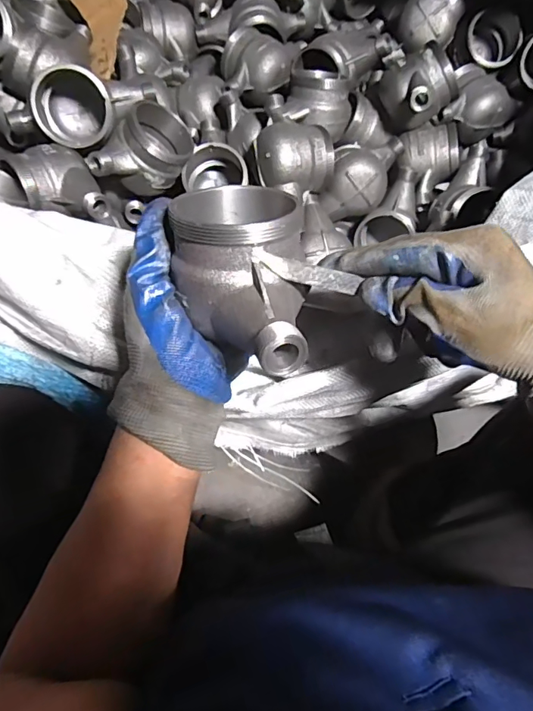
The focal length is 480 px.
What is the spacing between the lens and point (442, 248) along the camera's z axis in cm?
24.3

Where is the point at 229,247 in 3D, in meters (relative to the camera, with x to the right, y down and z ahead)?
(-0.020, -0.057, 0.256)

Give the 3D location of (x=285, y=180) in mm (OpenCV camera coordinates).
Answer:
(23, -204, 560)

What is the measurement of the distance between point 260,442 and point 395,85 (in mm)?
483

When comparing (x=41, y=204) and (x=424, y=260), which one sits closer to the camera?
(x=424, y=260)

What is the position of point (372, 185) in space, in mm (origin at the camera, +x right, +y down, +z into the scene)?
(134, -215, 605)

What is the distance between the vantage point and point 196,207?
27.9cm

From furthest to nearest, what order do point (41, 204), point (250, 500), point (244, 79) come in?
1. point (250, 500)
2. point (244, 79)
3. point (41, 204)

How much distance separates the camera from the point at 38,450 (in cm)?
37.0

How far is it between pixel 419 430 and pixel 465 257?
0.481m

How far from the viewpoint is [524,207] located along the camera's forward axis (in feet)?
1.403

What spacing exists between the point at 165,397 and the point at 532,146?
0.669 meters

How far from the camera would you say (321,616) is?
9.01 inches

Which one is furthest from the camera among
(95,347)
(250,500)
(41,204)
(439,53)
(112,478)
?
(250,500)

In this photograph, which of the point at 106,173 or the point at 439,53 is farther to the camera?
the point at 439,53

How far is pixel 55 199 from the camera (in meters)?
0.496

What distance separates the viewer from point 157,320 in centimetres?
27.6

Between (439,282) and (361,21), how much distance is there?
708 mm

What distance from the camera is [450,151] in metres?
0.619

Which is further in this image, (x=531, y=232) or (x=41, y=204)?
(x=41, y=204)

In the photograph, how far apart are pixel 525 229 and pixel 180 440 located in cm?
35.5

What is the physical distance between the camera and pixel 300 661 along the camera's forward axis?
20.6cm

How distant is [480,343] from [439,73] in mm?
487
